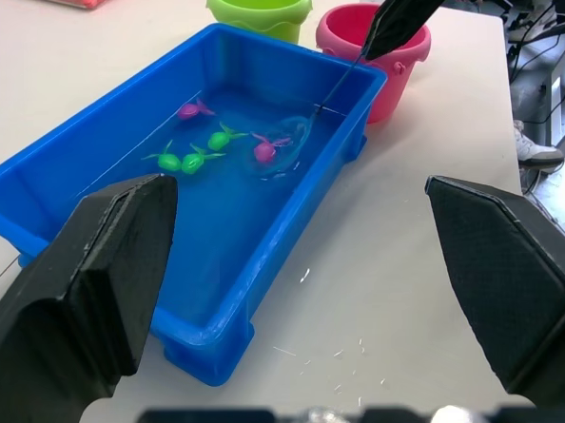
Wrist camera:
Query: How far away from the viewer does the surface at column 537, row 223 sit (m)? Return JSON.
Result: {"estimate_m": 0.068}
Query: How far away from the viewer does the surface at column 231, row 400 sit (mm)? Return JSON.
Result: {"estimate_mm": 232}
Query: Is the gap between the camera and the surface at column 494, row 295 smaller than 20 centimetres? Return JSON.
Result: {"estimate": true}
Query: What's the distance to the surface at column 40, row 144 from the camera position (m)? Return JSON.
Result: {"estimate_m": 0.257}
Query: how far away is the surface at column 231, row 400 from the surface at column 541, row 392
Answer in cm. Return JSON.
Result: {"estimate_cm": 20.3}
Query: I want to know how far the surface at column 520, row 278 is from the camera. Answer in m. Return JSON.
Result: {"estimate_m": 0.066}
